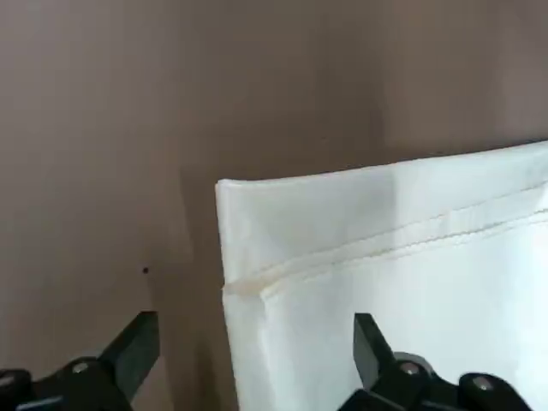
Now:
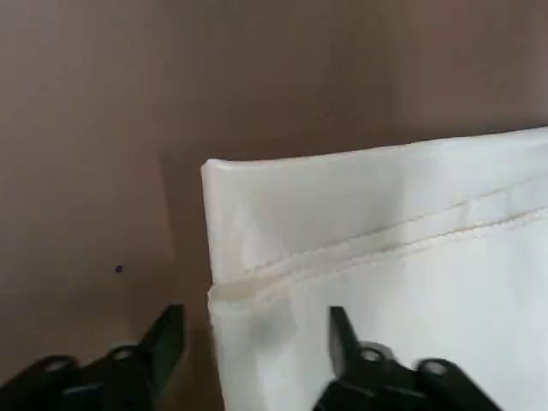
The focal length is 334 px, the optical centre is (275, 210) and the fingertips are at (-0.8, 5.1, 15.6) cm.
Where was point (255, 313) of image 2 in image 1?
[261, 307]
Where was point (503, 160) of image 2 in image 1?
[479, 176]
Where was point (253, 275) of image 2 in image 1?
[258, 275]
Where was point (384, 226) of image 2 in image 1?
[374, 234]
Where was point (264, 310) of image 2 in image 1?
[268, 304]
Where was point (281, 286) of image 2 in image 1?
[284, 284]
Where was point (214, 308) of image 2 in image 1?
[227, 301]
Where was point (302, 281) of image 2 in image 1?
[303, 279]
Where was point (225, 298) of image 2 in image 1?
[235, 293]
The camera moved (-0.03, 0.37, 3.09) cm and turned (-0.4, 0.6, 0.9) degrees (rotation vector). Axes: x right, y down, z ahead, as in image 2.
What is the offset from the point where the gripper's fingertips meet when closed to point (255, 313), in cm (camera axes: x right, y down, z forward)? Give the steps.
Match in image 1: (261, 307)
Lens distortion: small
Without the rotation = (261, 307) rotated by (0.4, -0.6, -0.9) degrees = (259, 305)
Shift in y = 305 - 313 = -8 px, too small to triangulate
Depth ≈ 16.7 cm
Right of the camera = (x - centre x) × depth / focal length = (255 - 275) × 16.7 / 334 = -1.0 cm
Down from the camera = (y - centre y) × depth / focal length = (313 - 210) × 16.7 / 334 = 5.1 cm
From the fingertips = (right, down, depth) - fingertips = (-1.0, 5.1, 16.7) - (-0.8, 5.1, 15.6) = (-0.2, 0.0, 1.1) cm
Between the fingers? maybe
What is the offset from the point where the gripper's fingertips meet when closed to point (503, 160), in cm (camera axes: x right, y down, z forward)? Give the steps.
Match in image 1: (479, 176)
Lens distortion: small
Without the rotation = (479, 176) rotated by (0.4, -0.6, -0.9) degrees = (474, 171)
Shift in x = 474 - 503 = -29 px
Pixels from centre = 474 - 275 = 199 px
Depth = (focal length × move right - pixels from centre × move ahead) / shift = (334 × (-0.03) - 199 × 3.09) / (-29) = (-10.02 - 614.91) / (-29) = -624.93 / (-29) = 21.5 cm
Right of the camera ≈ 14.8 cm
Down from the camera ≈ -3.3 cm
From the fingertips = (right, down, depth) - fingertips = (14.8, -3.3, 21.5) - (-0.8, 5.1, 15.6) = (15.6, -8.4, 5.9) cm
Between the fingers? no
